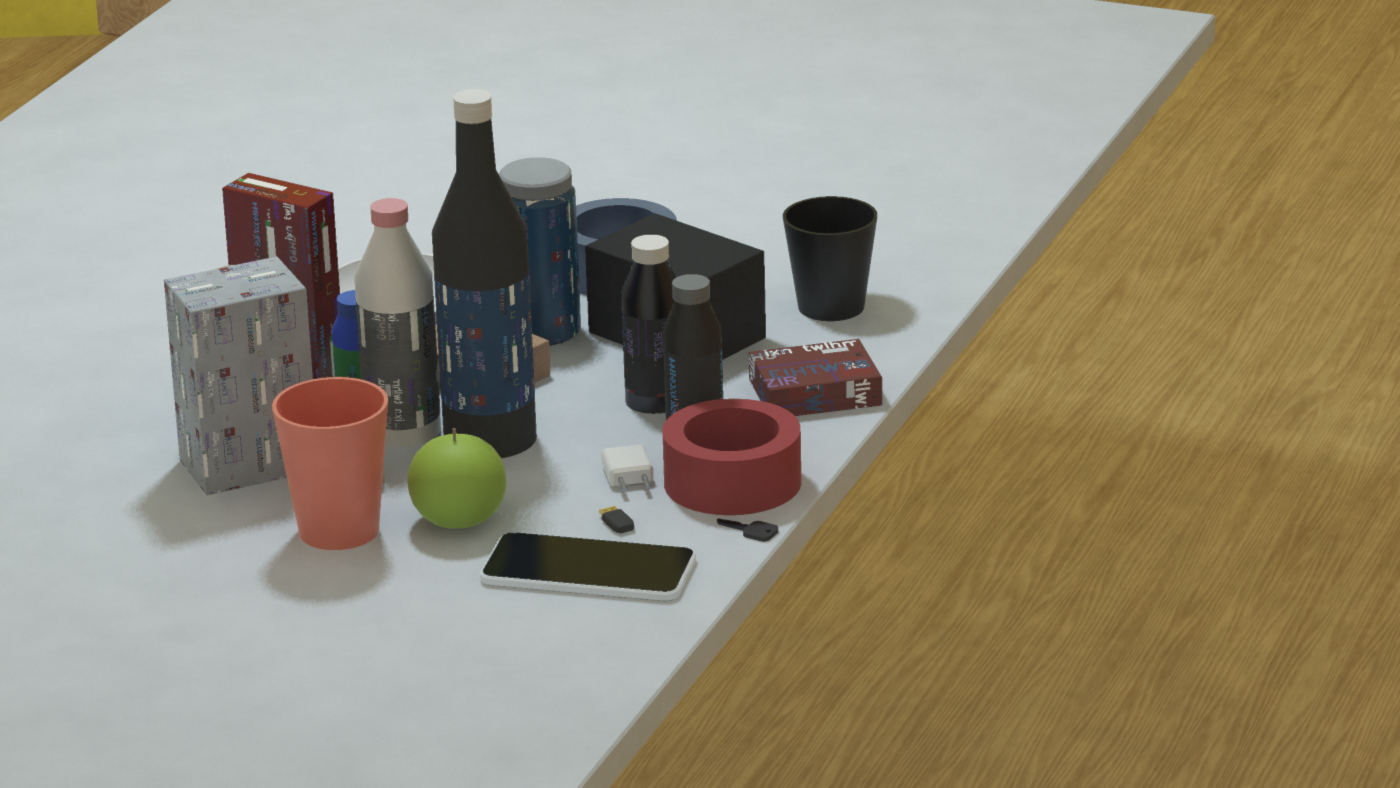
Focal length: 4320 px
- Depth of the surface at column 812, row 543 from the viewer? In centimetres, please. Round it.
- 484 cm
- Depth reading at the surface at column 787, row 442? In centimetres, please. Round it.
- 339 cm
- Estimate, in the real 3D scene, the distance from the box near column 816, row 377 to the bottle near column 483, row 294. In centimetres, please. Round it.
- 30 cm
